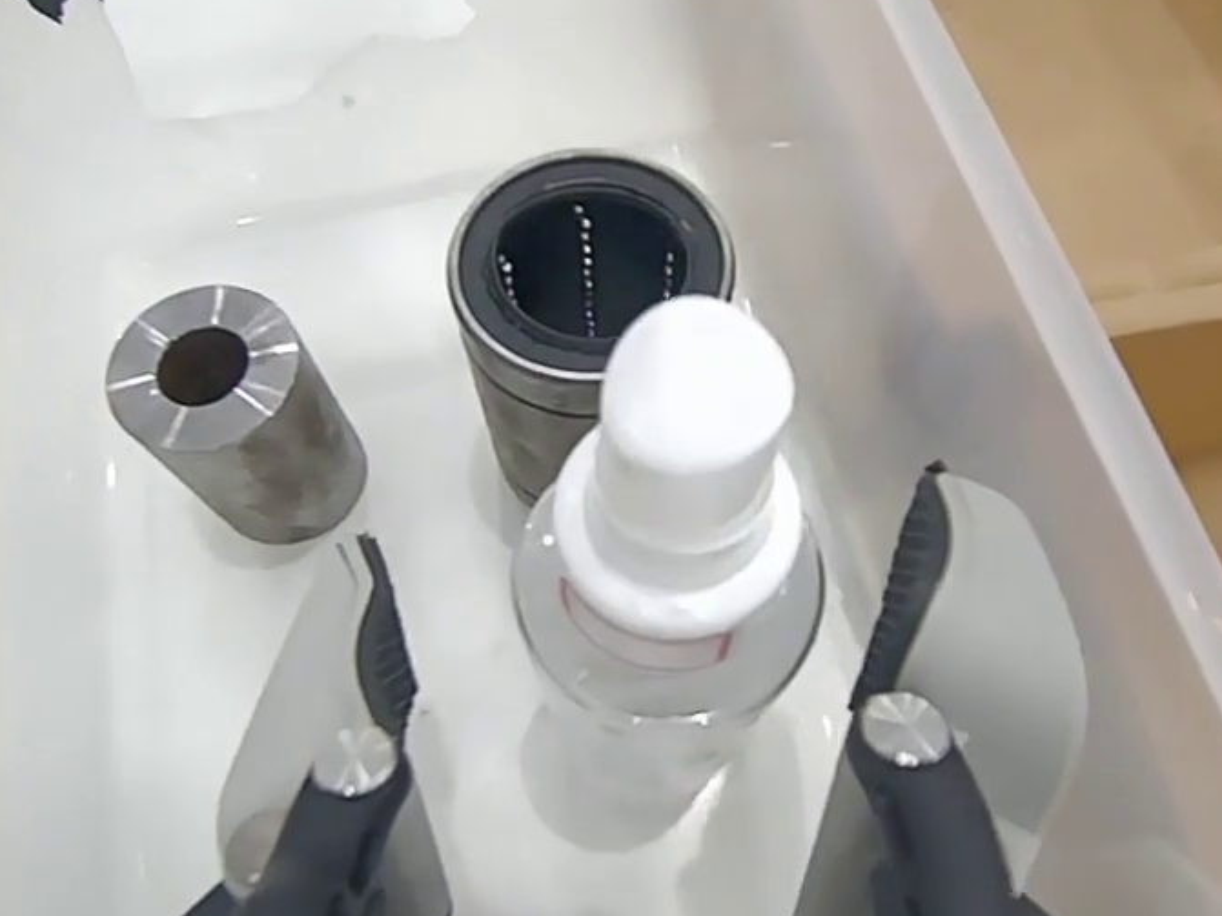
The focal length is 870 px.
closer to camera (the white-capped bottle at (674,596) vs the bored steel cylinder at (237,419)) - The white-capped bottle
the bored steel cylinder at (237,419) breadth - 3.6 cm
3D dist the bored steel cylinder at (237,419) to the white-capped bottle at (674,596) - 11.5 cm
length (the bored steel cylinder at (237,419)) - 5.9 cm
